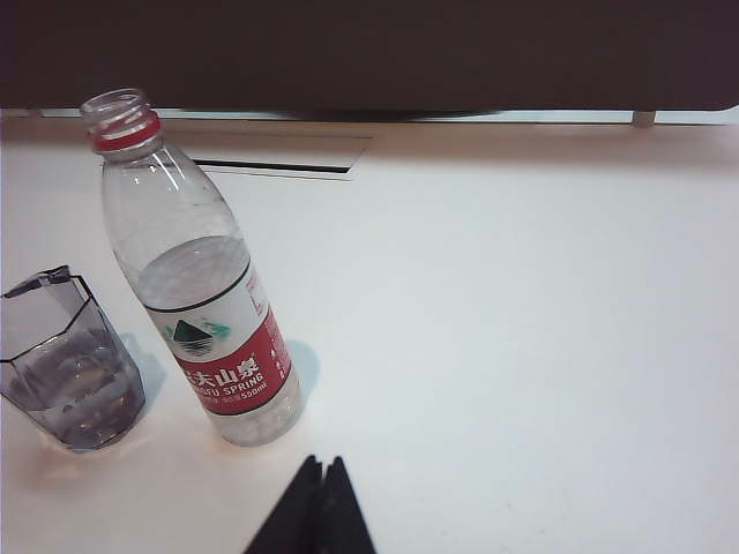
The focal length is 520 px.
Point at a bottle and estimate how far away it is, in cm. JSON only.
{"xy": [202, 290], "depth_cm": 26.7}
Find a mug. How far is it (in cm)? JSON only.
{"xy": [69, 369], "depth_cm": 32.4}
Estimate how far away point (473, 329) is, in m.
0.399
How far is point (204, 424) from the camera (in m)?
0.369
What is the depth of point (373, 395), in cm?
36.6
